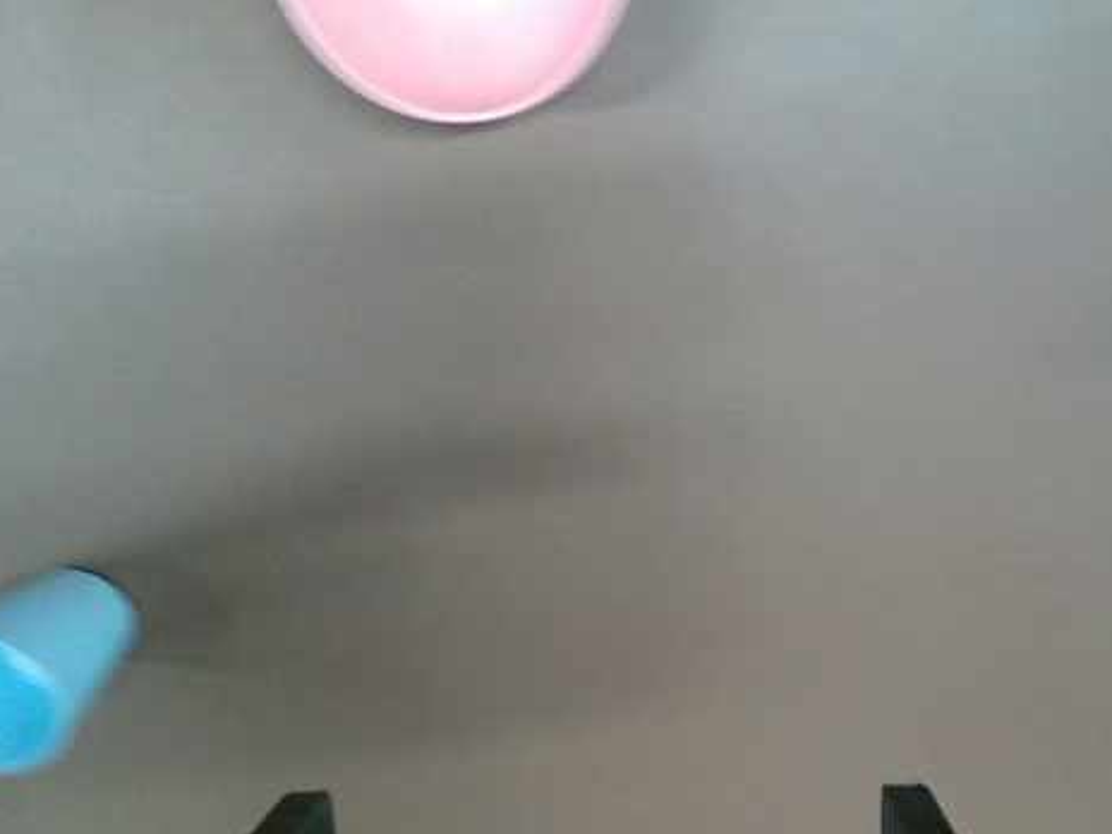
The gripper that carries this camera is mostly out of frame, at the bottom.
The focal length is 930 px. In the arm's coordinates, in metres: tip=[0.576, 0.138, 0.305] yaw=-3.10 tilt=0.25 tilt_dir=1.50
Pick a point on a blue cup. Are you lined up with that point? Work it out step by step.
Blue cup: pixel (1, 686)
Spot straight below the gripper: (662, 358)
Offset right in the image ≈ -0.328 m
Offset up in the image ≈ -0.149 m
Image right, in the arm's axes = (cos(yaw), sin(yaw)) = (cos(-3.10), sin(-3.10)) = (-0.999, -0.042)
Image up, in the arm's axes = (-sin(yaw), cos(yaw)) = (0.042, -0.999)
Move = offset right × image right + offset up × image up = -0.328 × (-0.999, -0.042) + (-0.149) × (0.042, -0.999) = (0.321, 0.163) m
New position = tip + move = (0.576, 0.138) + (0.321, 0.163) = (0.897, 0.301) m
Distance to move = √(0.321² + 0.163²) = 0.360 m
Lined up (within 0.02 m)? 0.360 ≥ 0.02, so no
